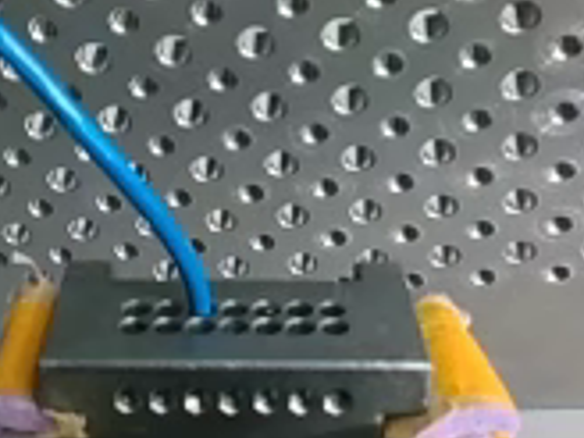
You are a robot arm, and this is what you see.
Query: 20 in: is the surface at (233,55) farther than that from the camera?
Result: No.
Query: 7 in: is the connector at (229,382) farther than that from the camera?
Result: No.
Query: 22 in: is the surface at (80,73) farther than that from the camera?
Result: No.
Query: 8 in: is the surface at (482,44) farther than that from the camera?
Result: Yes.
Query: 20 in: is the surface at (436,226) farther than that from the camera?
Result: No.
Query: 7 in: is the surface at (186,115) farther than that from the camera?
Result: Yes.
